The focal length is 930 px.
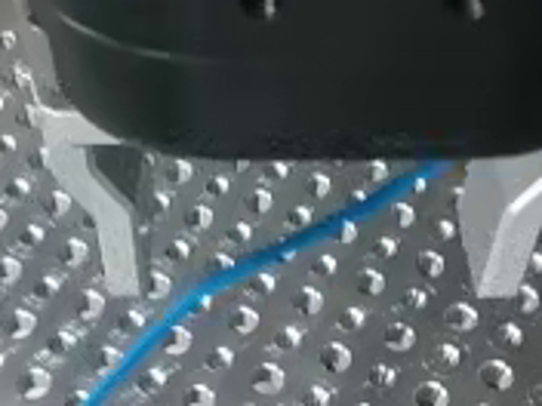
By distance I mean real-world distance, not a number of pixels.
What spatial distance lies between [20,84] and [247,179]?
0.294 ft

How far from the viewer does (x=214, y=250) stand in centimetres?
28.2

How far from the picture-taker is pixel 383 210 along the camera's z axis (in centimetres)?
29.6

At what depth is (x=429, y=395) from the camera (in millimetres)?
256

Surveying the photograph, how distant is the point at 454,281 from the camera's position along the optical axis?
28.0 cm

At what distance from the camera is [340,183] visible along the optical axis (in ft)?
0.99

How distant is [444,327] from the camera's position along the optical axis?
269 mm

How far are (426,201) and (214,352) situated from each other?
0.09 meters

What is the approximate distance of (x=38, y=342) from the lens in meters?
0.26

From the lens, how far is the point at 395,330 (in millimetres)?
268

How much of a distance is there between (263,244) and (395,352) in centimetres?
5.2

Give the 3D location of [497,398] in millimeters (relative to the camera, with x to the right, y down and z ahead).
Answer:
(62, 53, 256)

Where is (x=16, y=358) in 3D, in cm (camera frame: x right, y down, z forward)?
(-7.0, 4.3, 25.6)

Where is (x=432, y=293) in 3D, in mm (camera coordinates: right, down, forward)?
(48, 27, 276)

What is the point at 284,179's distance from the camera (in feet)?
0.99
